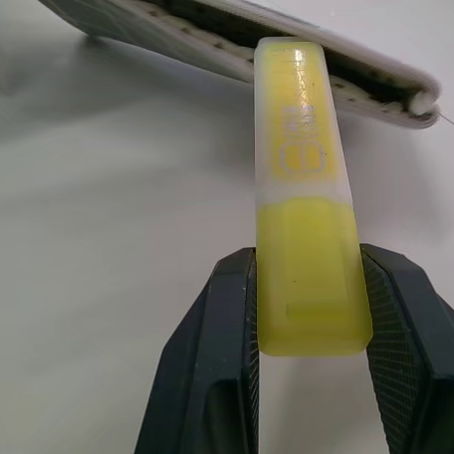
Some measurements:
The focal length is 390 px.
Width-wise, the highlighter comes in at 24 mm.
